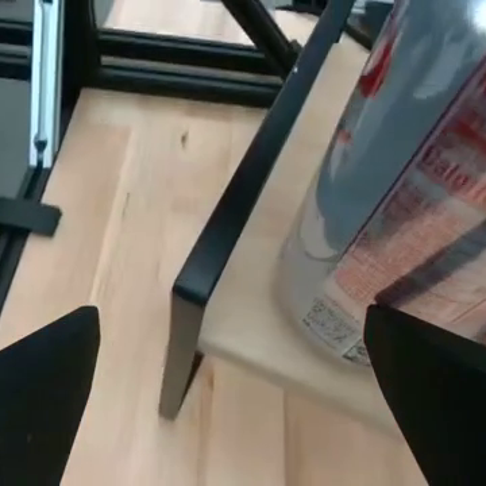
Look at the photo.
In the left-right direction, the thin dark bar at (258, 33) is displaced from the claw by 4.0cm right.
The vertical component of the thin dark bar at (258, 33)'s offset from the gripper axis, in the wrist image, is 9.4cm up.
The along-axis distance from the fingertips to the thin dark bar at (258, 33) works out to 30.9cm.
